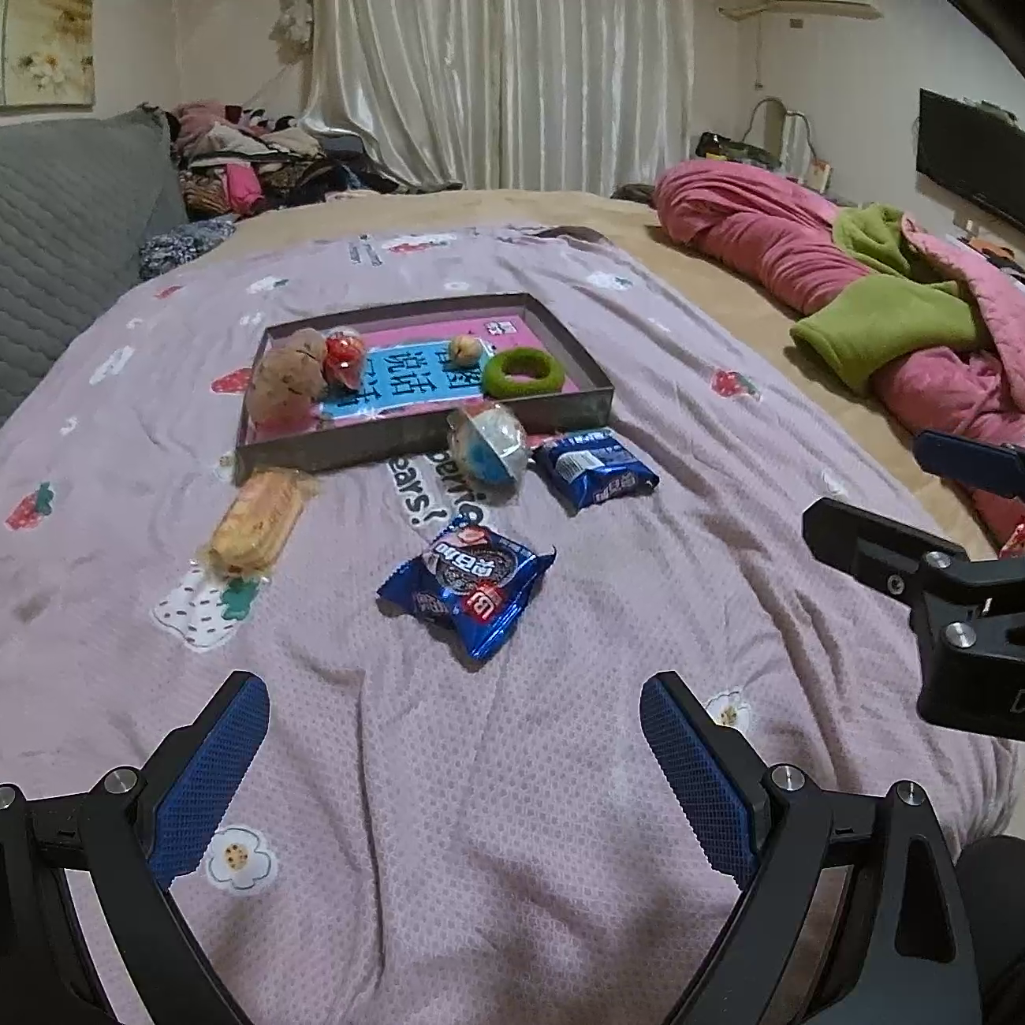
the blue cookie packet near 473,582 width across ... 60 millimetres
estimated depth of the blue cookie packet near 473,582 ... 246 millimetres
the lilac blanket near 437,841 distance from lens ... 170 millimetres
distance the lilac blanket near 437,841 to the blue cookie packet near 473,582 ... 127 millimetres
